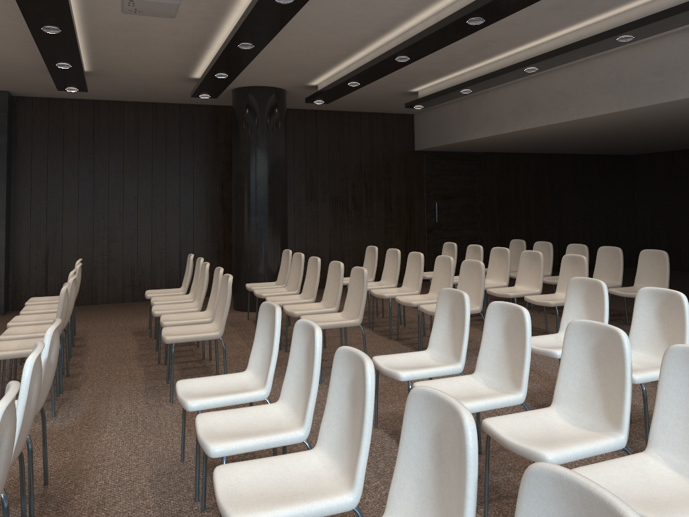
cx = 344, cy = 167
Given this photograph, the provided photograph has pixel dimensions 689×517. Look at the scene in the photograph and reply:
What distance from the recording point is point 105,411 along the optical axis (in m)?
4.25

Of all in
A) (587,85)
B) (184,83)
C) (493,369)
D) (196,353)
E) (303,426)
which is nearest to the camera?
(303,426)

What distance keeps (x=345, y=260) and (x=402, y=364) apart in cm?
684

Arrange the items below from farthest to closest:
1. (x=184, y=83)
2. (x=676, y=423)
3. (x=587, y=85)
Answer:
(x=184, y=83) → (x=587, y=85) → (x=676, y=423)

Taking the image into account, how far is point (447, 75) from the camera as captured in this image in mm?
7828

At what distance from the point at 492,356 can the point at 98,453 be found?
2404 millimetres

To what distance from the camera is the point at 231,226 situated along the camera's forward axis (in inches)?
386

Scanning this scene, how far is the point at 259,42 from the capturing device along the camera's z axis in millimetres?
5294

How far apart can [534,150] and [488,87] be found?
14.8 feet

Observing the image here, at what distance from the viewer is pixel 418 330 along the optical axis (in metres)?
5.87

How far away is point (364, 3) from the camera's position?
4.98 meters

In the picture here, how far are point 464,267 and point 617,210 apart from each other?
27.8ft

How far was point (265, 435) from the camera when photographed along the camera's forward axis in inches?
100.0

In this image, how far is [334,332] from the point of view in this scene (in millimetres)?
6739

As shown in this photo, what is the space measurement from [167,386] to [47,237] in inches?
198

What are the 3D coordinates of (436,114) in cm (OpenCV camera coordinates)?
(162, -93, 1043)

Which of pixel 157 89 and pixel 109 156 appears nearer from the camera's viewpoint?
pixel 157 89

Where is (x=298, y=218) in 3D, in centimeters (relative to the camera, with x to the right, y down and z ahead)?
(-80, 89, 1024)

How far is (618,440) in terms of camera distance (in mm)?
2437

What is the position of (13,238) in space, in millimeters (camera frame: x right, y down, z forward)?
(-4857, 1046, 8660)

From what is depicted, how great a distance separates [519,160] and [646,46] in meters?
5.84

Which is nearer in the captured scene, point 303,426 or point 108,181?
point 303,426

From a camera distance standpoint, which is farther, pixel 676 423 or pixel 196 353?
pixel 196 353
